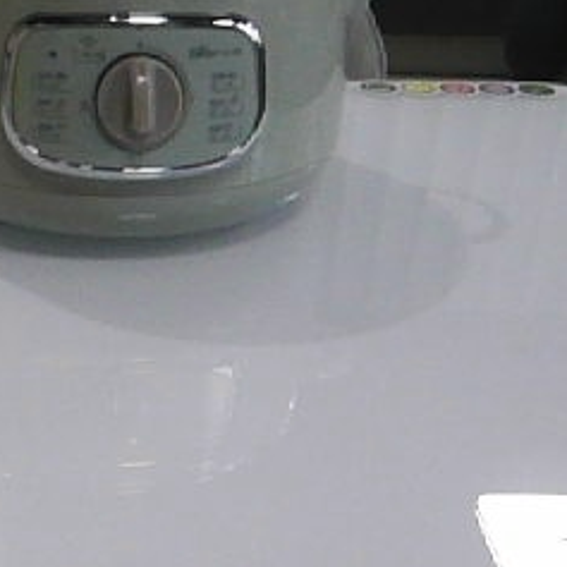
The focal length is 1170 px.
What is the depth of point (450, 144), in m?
0.75
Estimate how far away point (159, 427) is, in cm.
46.7
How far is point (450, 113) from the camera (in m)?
0.80
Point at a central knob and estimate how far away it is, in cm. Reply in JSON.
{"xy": [139, 101], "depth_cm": 52.7}
